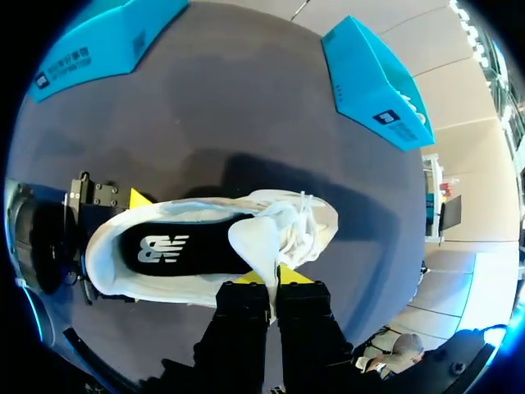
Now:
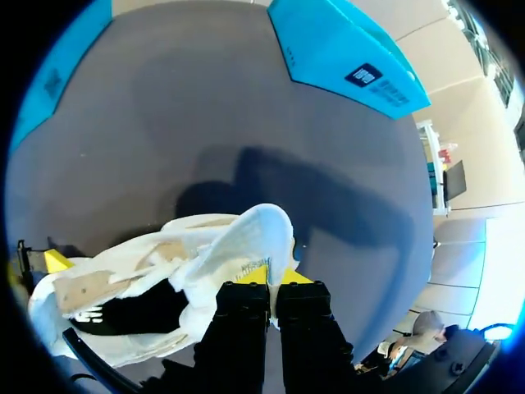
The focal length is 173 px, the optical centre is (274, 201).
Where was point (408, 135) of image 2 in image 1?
[413, 165]
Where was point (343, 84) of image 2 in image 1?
[370, 121]
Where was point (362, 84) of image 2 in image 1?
[384, 122]
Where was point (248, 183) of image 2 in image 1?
[304, 178]
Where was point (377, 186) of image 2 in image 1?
[382, 201]
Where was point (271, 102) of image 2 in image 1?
[322, 126]
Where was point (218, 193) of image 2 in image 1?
[286, 179]
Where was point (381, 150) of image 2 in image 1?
[389, 175]
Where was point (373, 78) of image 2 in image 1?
[393, 119]
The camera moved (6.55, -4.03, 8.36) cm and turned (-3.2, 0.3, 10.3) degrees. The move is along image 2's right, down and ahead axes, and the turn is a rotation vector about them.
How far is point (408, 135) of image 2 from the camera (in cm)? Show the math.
In image 1: (413, 165)
Lens distortion: too large to triangulate
Depth ≈ 41.8 cm
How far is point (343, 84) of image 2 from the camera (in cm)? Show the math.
In image 1: (370, 121)
Lens distortion: too large to triangulate
Depth ≈ 23.3 cm
